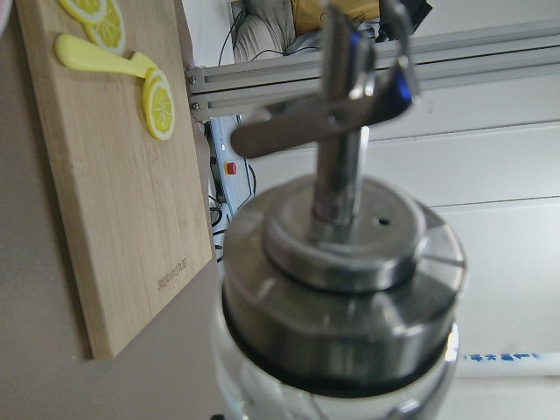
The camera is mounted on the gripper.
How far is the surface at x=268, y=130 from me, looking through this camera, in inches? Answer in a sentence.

Judging by eye, the surface at x=268, y=130 is 6.2 in from the camera.

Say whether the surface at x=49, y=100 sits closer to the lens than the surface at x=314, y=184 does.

no

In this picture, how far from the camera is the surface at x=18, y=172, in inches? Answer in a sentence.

From the viewpoint of this photo, the surface at x=18, y=172 is 9.8 in away.

